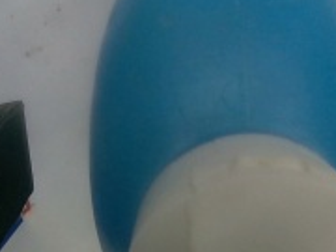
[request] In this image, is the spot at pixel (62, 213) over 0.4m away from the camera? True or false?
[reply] false
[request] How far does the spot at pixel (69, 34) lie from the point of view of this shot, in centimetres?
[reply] around 22.3cm
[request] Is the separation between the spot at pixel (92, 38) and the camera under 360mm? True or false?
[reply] true
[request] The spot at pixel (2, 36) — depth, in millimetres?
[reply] around 224mm
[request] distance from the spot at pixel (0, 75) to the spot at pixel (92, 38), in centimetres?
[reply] around 5.7cm
